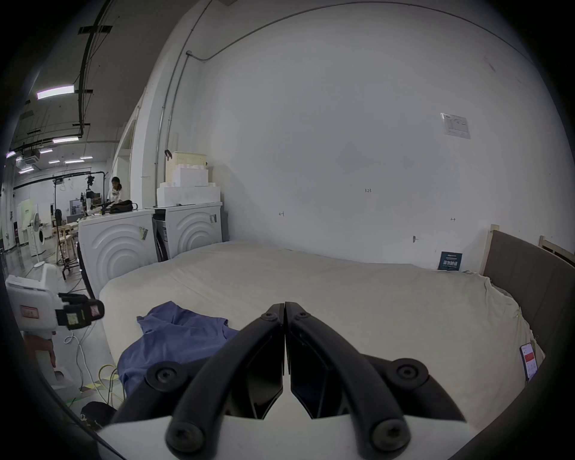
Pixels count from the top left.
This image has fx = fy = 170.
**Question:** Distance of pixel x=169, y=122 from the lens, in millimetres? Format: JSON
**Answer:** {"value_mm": 1501}

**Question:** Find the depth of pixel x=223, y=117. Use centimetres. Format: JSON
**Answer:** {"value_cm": 149.2}

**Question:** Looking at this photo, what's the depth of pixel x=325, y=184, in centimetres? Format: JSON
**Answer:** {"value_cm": 113.3}

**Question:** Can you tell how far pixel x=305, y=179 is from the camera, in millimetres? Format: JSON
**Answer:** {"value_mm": 1199}

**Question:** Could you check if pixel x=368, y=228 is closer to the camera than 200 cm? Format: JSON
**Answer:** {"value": true}

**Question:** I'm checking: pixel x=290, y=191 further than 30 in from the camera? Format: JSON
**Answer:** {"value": true}

